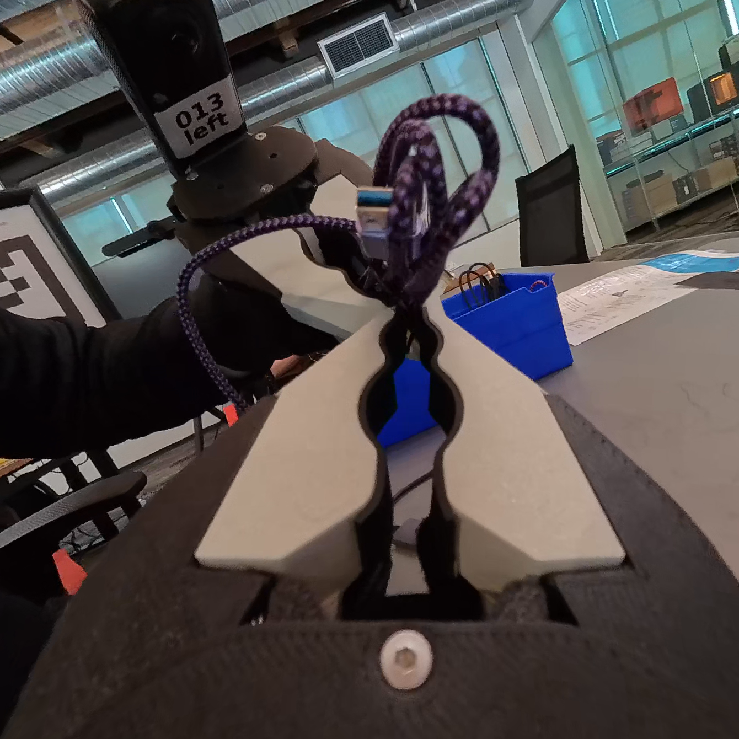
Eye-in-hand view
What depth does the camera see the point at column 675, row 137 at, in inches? 169.3in
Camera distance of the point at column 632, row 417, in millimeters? 320mm
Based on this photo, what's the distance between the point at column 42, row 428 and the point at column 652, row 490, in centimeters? 47.7cm
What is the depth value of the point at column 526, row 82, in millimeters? 4558mm
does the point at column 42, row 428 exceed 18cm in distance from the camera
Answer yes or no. yes
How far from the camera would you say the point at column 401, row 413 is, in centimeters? 48.0cm
